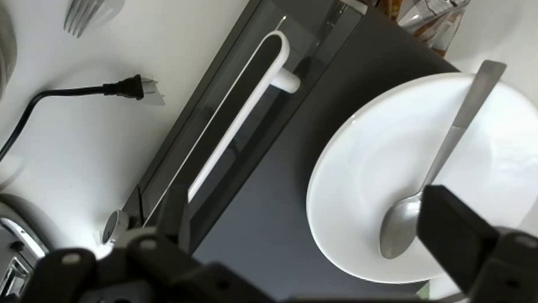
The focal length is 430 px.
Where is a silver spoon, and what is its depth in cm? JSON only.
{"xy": [441, 159], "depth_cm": 30.1}
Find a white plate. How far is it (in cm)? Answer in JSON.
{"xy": [366, 173], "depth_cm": 30.2}
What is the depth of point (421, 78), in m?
0.27
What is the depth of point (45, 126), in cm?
50.0
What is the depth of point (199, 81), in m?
0.49
